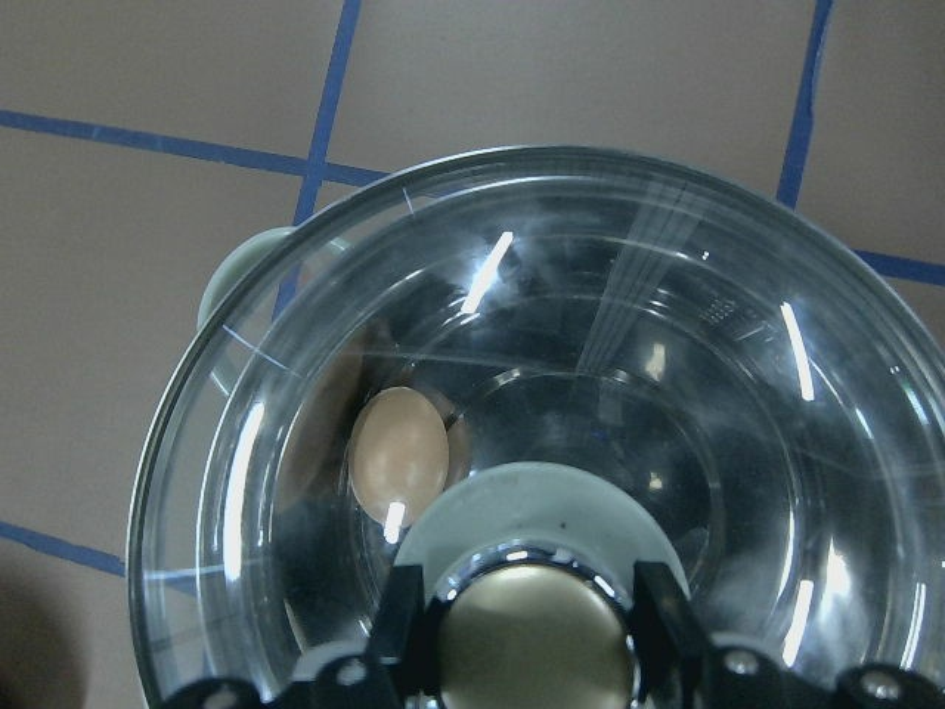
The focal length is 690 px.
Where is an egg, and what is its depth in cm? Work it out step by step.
Location: (399, 454)
Opposite edges: (356, 496), (439, 414)
Apparent span = sqrt((439 - 356)^2 + (496 - 414)^2) = 117 px
Physical span ≈ 4.7 cm
Depth = focal length * physical span / apparent span = 690 * 4.7 / 117 = 27.7 cm
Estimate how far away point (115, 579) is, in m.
0.380
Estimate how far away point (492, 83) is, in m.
0.365
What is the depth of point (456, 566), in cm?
14.5
